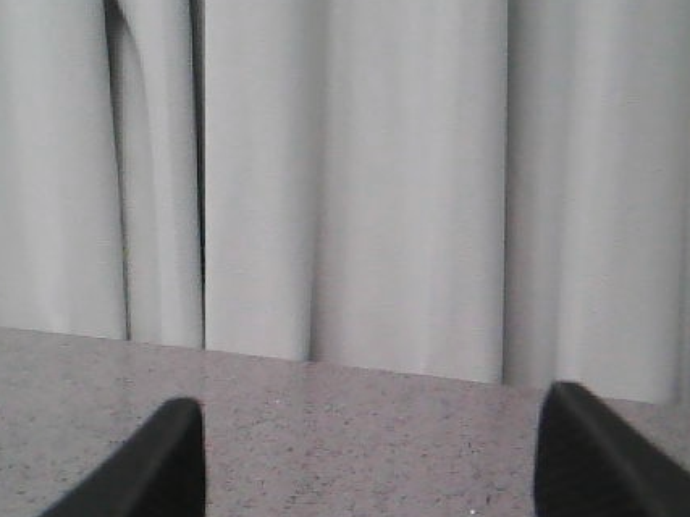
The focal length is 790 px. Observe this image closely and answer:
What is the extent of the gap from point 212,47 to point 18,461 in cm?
34.1

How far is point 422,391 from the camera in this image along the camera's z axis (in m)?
0.634

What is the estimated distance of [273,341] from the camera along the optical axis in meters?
0.696

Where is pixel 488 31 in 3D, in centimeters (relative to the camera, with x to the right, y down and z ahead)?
(11.1, -17.5, 60.2)

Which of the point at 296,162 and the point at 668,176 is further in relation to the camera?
the point at 296,162

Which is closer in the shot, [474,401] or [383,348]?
[474,401]

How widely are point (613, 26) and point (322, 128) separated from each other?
0.804 feet

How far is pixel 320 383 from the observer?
64.5 cm

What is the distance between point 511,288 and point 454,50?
7.88 inches

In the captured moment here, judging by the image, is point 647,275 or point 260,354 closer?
point 647,275

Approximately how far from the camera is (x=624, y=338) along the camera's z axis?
2.037 ft

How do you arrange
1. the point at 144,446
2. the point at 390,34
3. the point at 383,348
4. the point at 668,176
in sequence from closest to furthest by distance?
the point at 144,446, the point at 668,176, the point at 390,34, the point at 383,348

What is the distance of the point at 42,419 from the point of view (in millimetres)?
578

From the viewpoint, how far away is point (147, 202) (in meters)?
0.708

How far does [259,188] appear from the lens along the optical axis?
0.665 metres

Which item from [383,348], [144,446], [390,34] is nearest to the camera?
[144,446]

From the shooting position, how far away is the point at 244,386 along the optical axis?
2.094ft

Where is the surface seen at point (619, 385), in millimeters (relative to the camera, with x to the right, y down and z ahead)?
(219, 101, 629)

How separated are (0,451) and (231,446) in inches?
5.81

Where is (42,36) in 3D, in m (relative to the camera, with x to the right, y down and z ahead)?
(-0.259, -0.191, 0.689)

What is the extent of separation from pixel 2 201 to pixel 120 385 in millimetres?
238

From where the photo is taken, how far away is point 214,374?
0.664m

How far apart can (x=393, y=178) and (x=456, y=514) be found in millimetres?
294
